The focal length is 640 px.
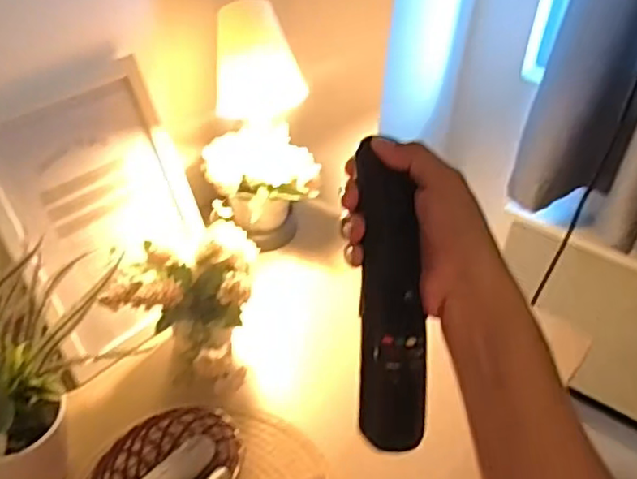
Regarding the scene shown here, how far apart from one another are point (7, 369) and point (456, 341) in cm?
44.9

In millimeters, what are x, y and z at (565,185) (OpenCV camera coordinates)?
(382, -83, 1013)

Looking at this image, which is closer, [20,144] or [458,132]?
[20,144]

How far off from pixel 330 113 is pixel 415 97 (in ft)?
0.53

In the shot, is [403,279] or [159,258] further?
[159,258]

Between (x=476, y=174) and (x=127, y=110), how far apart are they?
66.2 cm

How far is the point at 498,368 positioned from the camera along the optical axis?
0.36 metres

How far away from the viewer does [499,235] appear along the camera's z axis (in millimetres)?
1185

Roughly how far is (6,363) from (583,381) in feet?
3.23

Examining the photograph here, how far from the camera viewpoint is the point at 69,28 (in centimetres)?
69.7

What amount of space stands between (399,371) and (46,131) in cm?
51.6

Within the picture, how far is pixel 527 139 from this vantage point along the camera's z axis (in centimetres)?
104.3

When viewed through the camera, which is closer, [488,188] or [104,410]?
[104,410]

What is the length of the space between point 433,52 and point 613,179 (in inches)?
13.38

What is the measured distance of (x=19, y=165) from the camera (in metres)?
0.68

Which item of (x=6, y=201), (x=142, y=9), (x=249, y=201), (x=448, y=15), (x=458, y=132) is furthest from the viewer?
(x=458, y=132)

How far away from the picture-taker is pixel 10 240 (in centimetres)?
67.8

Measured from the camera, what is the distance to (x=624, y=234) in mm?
974

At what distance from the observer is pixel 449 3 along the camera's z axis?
40.62 inches

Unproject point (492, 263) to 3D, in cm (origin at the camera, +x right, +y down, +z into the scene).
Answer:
(9.6, 1.3, 36.1)

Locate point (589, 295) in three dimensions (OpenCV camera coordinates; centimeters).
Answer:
(46.1, 9.5, 111.1)

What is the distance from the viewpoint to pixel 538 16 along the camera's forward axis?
104.3 cm

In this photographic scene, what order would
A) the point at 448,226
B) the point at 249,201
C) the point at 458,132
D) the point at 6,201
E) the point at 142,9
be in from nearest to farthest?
the point at 448,226
the point at 6,201
the point at 142,9
the point at 249,201
the point at 458,132
